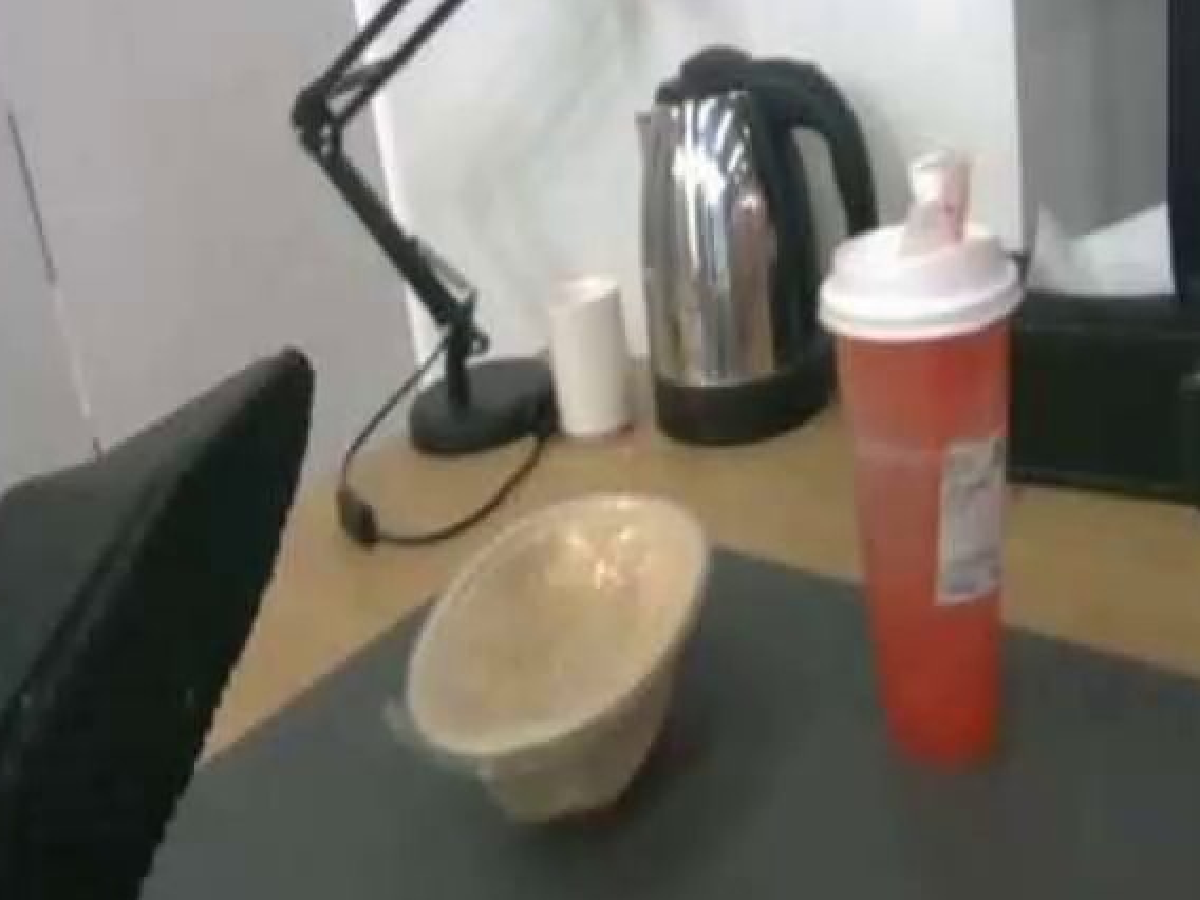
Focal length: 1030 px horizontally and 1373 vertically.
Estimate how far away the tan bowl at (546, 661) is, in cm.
57.4
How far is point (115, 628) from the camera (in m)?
0.08
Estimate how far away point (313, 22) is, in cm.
128.6
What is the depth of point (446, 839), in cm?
51.9
